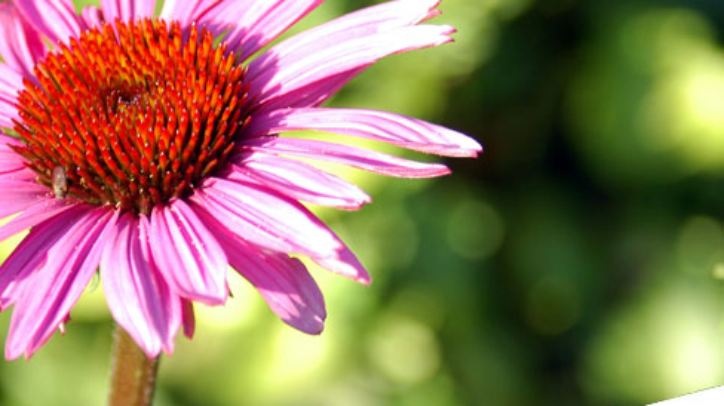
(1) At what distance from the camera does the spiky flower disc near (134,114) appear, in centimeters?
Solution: about 24.3 cm
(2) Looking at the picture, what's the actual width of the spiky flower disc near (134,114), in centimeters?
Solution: about 3.5 cm
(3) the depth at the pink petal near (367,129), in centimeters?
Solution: about 22.9 cm
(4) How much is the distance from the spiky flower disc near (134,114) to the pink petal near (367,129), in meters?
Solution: about 0.037 m
